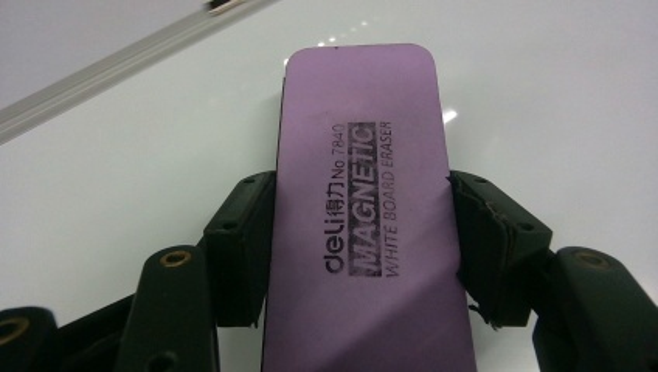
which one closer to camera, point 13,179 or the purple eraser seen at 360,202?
purple eraser seen at 360,202
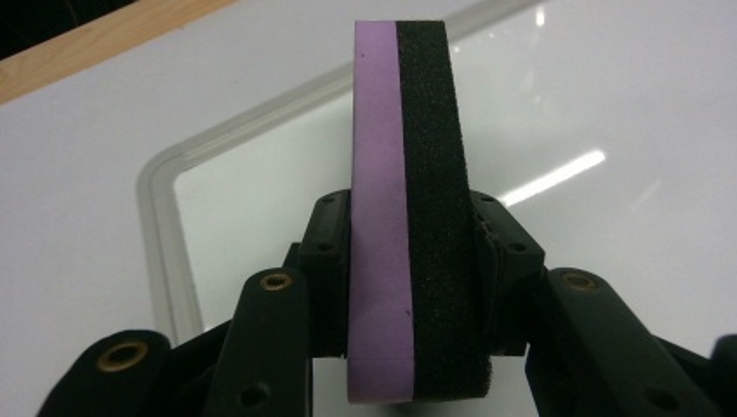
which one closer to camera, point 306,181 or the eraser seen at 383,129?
eraser seen at 383,129
